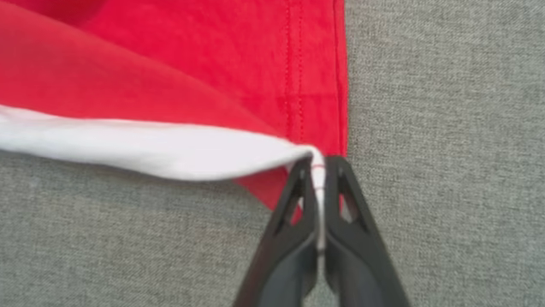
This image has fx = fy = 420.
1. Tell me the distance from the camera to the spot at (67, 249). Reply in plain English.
Roughly 15.2 centimeters.
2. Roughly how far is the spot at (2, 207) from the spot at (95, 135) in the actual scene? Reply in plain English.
Best guess: 5.0 centimeters.
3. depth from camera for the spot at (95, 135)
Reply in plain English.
Looks like 14.1 centimeters.
